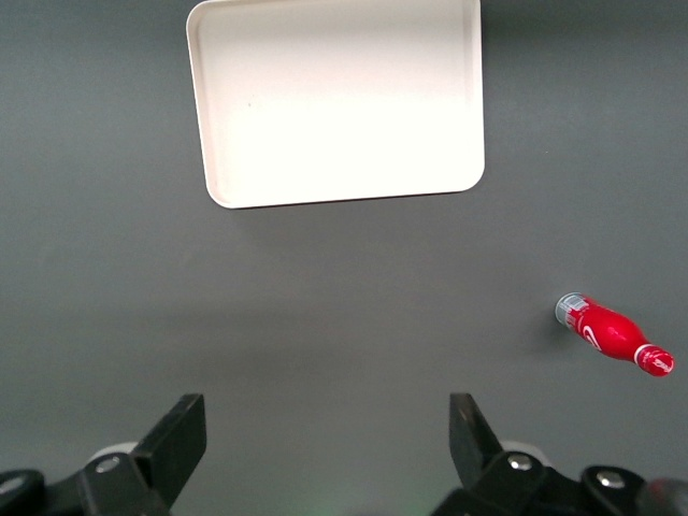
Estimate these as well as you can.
Q: In the actual world, pixel <217, 471> is how far from pixel <95, 366>? Round it. Spell it out.
A: twenty-five centimetres
Q: Estimate how far from the lens pixel <189, 81> is. Round it. Spell it out.
A: fifty-four centimetres
Q: How far back from the lens is pixel <269, 288>? Round it. Spell it out.
A: fifty-nine centimetres
Q: Give me the depth of pixel <217, 471>. Round it. Spell it out.
A: sixty-five centimetres
Q: Guess how far pixel <412, 346> is from the lens. Round it. Spell it out.
A: sixty centimetres
Q: What's the depth of pixel <440, 398> in this frame? Round it. Spell it out.
A: sixty-two centimetres
Q: How far from the camera would you say pixel <95, 366> is? Round it. Spell it out.
A: sixty-two centimetres
Q: Pixel <567, 289>: less than 38 centimetres from camera? Yes or no?
A: no
